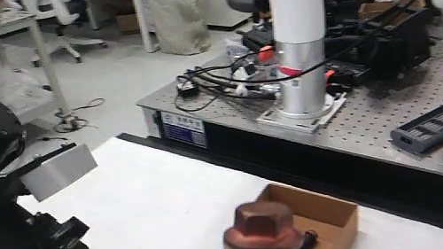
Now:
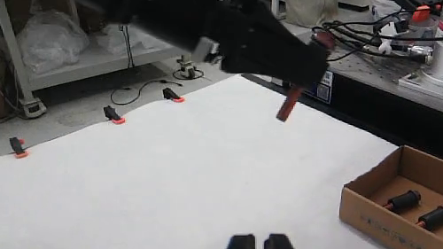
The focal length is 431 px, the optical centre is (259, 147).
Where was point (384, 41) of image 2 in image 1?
[239, 84]
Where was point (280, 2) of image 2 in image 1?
[150, 33]
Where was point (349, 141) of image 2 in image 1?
[226, 185]
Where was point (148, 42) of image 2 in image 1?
[18, 102]
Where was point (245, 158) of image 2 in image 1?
[133, 227]
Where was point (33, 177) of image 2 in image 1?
out of view
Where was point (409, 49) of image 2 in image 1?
[261, 88]
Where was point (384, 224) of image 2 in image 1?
out of view
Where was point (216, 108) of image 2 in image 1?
[97, 180]
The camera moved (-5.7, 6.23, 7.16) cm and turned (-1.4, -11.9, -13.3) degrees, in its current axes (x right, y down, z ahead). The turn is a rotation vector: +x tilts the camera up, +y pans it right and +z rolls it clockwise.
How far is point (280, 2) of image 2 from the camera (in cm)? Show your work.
In image 1: (150, 33)
Lens distortion: small
Corrected for the turn = (150, 33) rotated by (1.4, 11.9, 13.3) degrees = (270, 13)
Disparity in y = 13 - 2 = 11 px
Pixels from centre = 13 - 147 = -134 px
Depth = (focal length * move down - pixels from centre * move ahead) / disparity = (431 * 6.23 - (-134) * 7.16) / 11 = (2685.13 - (-959.44)) / 11 = 3644.57 / 11 = 331.3 cm
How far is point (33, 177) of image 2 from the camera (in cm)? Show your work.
In image 1: out of view, so can't triangulate
Depth by eye ≈ 63.7 cm
